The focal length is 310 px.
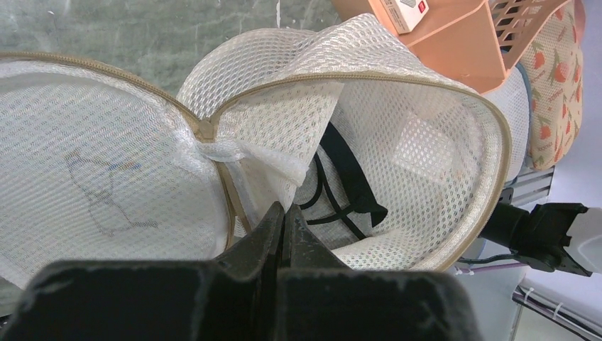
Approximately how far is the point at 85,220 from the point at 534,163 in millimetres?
586

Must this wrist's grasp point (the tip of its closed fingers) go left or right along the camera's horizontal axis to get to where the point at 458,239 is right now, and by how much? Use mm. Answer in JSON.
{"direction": "right", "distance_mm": 100}

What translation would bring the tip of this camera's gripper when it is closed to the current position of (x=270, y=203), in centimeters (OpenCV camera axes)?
(-0.8, -0.2, 0.1)

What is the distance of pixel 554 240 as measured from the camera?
0.376 metres

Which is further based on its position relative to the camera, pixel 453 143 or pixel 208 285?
pixel 453 143

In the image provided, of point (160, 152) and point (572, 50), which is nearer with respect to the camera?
point (160, 152)

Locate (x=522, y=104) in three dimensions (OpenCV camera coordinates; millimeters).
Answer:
(300, -92, 409)

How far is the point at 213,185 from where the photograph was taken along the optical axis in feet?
0.516

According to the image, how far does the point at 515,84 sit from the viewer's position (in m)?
0.396

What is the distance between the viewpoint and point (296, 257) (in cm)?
8.2

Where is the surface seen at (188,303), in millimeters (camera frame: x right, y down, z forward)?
(-12, 14, 31)

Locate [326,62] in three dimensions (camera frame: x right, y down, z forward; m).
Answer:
(0.012, -0.050, 0.141)

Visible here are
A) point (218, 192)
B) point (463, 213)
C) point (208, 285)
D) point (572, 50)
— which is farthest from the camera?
point (572, 50)

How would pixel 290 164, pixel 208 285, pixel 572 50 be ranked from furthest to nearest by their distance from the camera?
pixel 572 50
pixel 290 164
pixel 208 285

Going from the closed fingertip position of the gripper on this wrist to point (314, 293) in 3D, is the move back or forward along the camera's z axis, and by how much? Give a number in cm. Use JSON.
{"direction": "back", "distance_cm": 11.7}

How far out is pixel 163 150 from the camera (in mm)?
149

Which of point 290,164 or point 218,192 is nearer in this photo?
point 290,164

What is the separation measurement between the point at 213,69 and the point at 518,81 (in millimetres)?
413

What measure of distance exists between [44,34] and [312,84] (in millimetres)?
161

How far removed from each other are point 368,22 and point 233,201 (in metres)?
0.114

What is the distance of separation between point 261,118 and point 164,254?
0.102 metres

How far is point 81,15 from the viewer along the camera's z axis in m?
0.181

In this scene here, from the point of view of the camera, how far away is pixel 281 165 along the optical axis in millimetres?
134

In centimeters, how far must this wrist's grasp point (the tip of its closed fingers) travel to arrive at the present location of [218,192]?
3.9

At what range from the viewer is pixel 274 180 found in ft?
0.459

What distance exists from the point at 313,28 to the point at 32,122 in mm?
211

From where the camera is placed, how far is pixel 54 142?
5.93 inches
